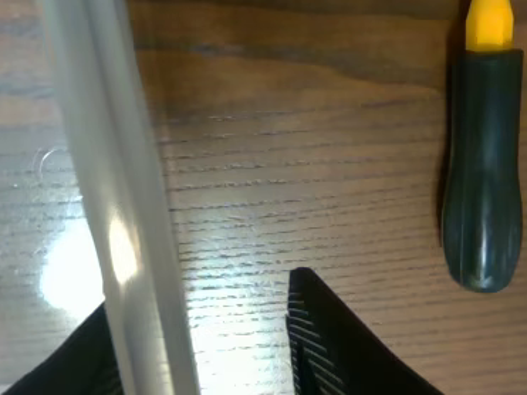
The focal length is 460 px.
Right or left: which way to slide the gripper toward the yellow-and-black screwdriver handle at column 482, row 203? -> Right for the yellow-and-black screwdriver handle at column 482, row 203.
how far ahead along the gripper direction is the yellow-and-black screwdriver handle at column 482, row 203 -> 46 millimetres more.
